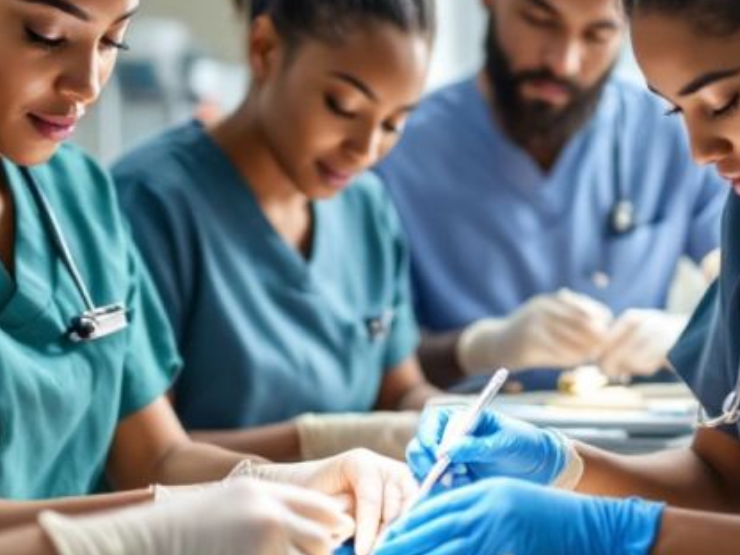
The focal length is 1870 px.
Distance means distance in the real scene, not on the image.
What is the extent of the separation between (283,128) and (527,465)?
3.03ft

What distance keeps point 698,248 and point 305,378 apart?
3.33 feet

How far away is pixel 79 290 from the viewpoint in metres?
2.00

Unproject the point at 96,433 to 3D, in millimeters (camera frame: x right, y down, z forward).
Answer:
(-299, 171, 2032)

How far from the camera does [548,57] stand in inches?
124

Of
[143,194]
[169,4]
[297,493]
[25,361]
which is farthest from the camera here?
[169,4]

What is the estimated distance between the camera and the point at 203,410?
2571 mm

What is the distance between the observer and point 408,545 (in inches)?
66.3

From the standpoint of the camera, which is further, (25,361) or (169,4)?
(169,4)

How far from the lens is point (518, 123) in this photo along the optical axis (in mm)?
3225

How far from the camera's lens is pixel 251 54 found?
2.76 m

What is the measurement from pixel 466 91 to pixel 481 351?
0.49m

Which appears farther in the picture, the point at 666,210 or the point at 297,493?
the point at 666,210

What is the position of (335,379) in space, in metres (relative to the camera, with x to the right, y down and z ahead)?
(-0.05, 0.15, 2.72)

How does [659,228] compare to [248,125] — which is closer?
[248,125]

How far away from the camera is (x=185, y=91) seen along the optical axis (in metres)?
4.47

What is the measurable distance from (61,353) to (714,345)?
2.21ft

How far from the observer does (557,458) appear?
6.28 feet

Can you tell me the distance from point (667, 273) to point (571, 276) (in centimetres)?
21

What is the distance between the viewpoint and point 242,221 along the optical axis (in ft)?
8.67

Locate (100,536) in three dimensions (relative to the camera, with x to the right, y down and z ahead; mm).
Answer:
(-189, 182, 1305)

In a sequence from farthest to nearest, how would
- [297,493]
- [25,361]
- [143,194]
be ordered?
[143,194] > [25,361] > [297,493]

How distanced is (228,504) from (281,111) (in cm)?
138
